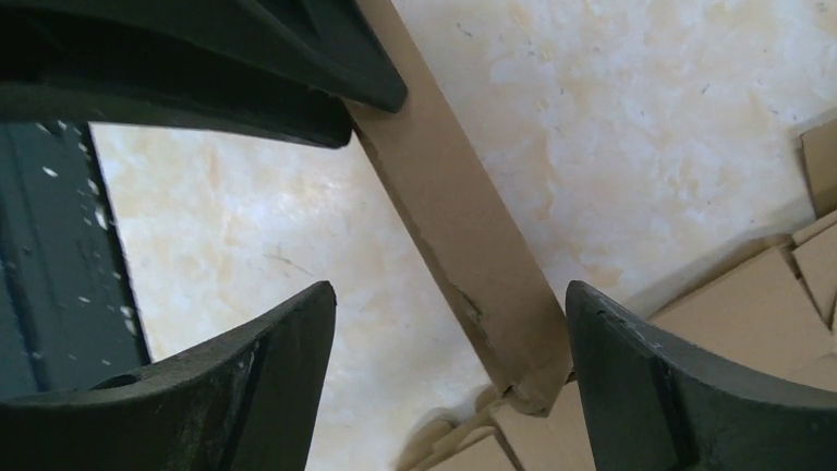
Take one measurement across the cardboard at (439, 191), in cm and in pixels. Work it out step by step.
True span ≈ 2.9 cm
Opposite edges: (399, 214), (482, 168)
Span in pixels = √((482 - 399)² + (214 - 168)²) = 95 px
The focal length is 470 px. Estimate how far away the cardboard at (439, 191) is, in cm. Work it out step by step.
Distance from the camera = focal length × true span / span in pixels = 470 × 2.9 / 95 = 14.3 cm
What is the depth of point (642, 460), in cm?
8.9
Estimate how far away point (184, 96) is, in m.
0.101
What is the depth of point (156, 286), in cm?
28.2
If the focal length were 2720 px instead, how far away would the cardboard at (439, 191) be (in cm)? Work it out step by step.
Distance from the camera = focal length × true span / span in pixels = 2720 × 2.9 / 95 = 83.0 cm
